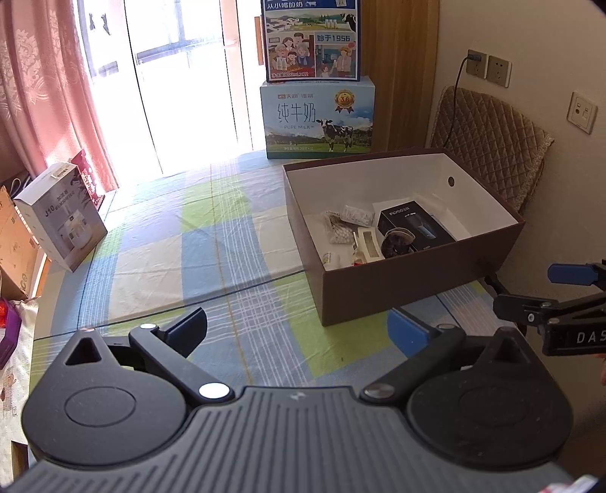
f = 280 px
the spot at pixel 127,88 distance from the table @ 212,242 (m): 1.43
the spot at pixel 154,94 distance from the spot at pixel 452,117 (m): 1.58
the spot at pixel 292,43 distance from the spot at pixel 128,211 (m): 0.56
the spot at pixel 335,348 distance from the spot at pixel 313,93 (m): 0.55
